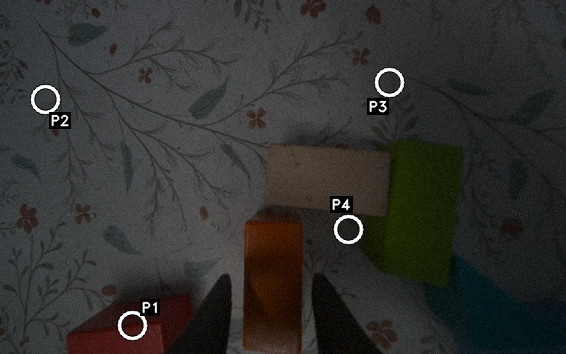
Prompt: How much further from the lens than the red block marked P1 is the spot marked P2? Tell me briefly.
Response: Depth difference is 0.043 meters.

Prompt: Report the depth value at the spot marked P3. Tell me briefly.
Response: It's about 0.125 meters away.

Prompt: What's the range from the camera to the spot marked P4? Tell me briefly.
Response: It's roughly 0.124 meters from the lens.

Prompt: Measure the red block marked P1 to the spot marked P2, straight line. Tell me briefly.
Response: About 0.165 meters.

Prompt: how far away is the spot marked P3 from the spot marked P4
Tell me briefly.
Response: Just about 0.090 meters.

